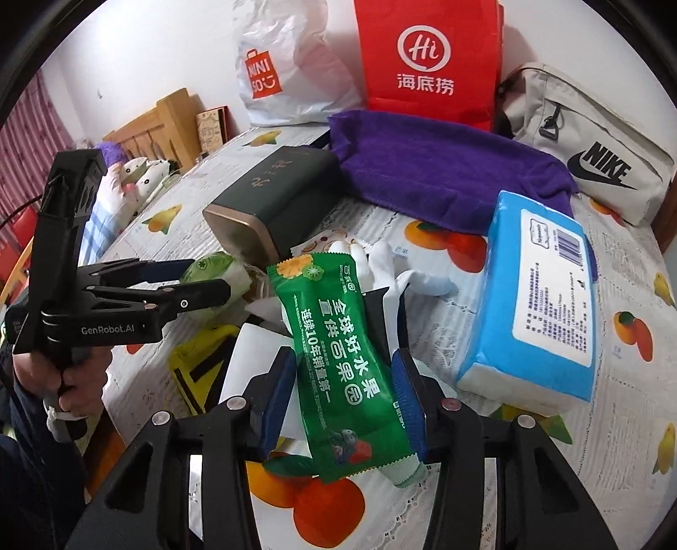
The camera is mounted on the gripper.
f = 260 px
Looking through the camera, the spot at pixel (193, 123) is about 695 mm away.
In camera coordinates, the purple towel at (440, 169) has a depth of 294 mm.
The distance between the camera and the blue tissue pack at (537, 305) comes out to 121 mm.
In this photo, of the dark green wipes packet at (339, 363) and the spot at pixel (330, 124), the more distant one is the spot at pixel (330, 124).
